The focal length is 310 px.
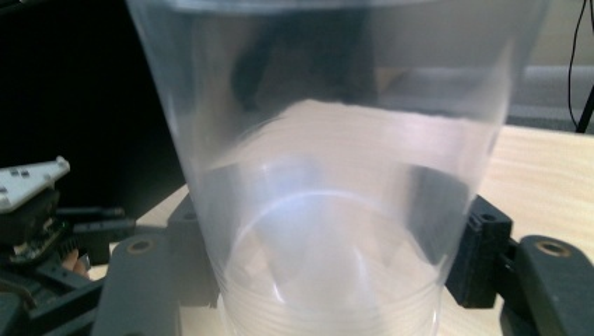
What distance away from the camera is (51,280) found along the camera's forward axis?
0.704ft

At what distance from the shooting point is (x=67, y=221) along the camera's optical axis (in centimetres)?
26.2

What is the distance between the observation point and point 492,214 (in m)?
0.07

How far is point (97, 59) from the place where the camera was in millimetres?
535

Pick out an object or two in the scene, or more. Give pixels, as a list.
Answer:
- clear cup [336, 174]

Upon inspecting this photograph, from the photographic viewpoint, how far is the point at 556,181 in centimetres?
33.1

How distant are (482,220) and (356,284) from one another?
0.03 m

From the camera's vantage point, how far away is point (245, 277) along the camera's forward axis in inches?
2.78

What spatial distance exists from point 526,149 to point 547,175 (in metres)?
0.05

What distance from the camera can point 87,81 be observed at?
0.53 meters

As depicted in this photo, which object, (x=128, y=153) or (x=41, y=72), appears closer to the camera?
(x=41, y=72)

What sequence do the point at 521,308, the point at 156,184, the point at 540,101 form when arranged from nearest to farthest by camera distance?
1. the point at 521,308
2. the point at 156,184
3. the point at 540,101

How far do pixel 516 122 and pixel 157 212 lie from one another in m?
1.62

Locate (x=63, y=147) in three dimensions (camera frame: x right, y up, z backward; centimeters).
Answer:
(-39.8, 3.4, -51.6)

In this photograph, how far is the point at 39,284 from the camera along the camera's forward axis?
0.694 feet

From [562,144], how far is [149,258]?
0.47 metres

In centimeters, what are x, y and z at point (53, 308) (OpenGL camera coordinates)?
(-4.8, -2.8, -5.9)
